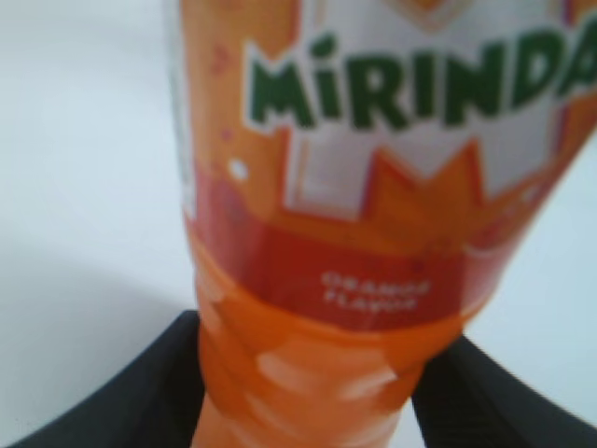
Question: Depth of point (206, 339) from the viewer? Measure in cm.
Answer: 11 cm

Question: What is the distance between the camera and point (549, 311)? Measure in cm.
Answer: 20 cm

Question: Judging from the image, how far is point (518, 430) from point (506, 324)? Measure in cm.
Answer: 13 cm

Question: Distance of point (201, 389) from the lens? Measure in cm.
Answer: 11 cm

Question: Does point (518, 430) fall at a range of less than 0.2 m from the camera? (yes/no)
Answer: Yes

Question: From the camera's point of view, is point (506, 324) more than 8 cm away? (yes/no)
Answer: Yes

